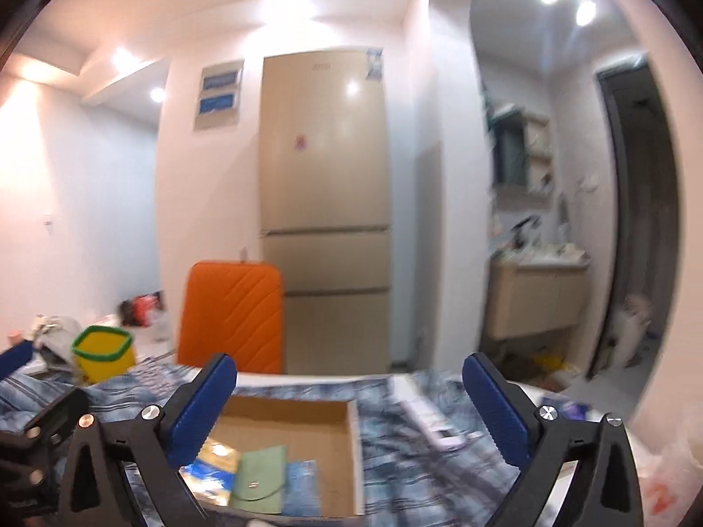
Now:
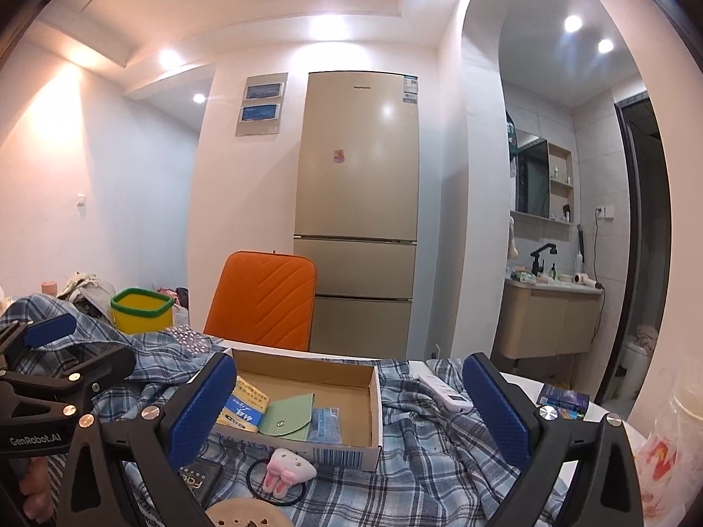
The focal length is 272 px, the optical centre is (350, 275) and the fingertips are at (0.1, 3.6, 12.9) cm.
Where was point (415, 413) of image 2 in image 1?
[400, 452]
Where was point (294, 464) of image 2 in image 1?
out of view
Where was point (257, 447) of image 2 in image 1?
[232, 516]
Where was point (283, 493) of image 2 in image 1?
out of view
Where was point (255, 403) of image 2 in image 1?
[223, 463]
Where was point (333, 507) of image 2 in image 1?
out of view
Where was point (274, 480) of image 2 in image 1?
out of view
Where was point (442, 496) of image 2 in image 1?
out of view
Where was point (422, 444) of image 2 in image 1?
[408, 492]
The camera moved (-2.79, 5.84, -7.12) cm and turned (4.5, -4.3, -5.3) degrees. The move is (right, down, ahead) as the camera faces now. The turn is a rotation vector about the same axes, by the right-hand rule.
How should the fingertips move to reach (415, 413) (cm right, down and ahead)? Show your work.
In image 1: (400, 452)
Lens distortion: too large to triangulate
Estimated depth ≈ 32.5 cm
Right of the camera ≈ 8.8 cm
Down from the camera ≈ 18.7 cm
Offset = (right, down, depth) - fingertips = (8.8, 18.7, 32.5) - (0.1, 3.6, 12.9) = (8.7, 15.1, 19.6) cm
Would the fingertips close on that exact spot? no
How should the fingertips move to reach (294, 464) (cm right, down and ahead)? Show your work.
In image 1: out of view, so can't triangulate
Estimated depth ≈ 19.8 cm
Right of the camera ≈ -5.0 cm
Down from the camera ≈ 17.1 cm
Offset = (right, down, depth) - fingertips = (-5.0, 17.1, 19.8) - (0.1, 3.6, 12.9) = (-5.1, 13.5, 6.9) cm
Would the fingertips close on that exact spot? no
